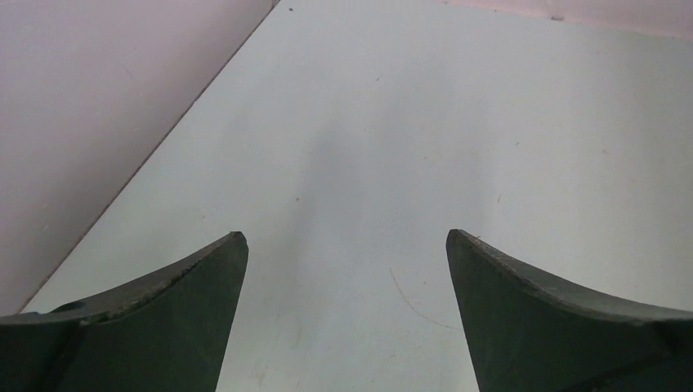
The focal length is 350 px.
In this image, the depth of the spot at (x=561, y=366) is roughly 6.9 centimetres.
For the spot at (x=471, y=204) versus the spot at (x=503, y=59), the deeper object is the spot at (x=503, y=59).
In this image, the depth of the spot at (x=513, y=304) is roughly 9.0 centimetres.
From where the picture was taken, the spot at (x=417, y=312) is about 23.3 centimetres away.
